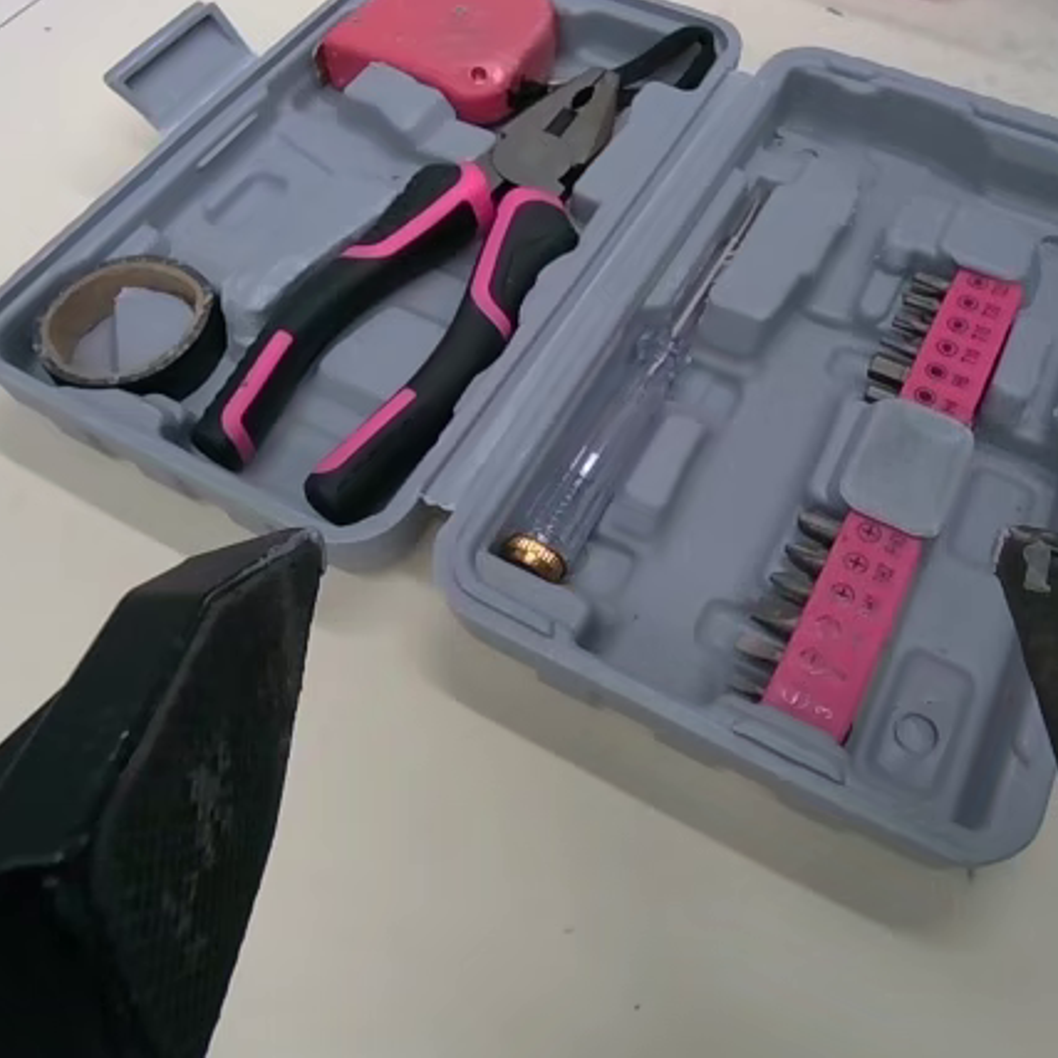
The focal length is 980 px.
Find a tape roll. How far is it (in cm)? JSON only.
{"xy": [130, 318], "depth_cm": 24.2}
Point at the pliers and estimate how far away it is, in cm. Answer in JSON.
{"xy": [504, 276], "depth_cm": 23.6}
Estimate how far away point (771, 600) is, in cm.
19.9
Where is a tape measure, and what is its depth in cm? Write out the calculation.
Location: (432, 45)
Edge pixels: (355, 10), (551, 63)
Apparent size = √((551 − 355)² + (63 − 10)²) = 203 px
Real size ≈ 6.2 cm
Distance = focal length × real size ÷ apparent size = 980 × 6.2 ÷ 203 = 29.9 cm
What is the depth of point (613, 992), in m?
0.169
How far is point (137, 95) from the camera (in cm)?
26.0
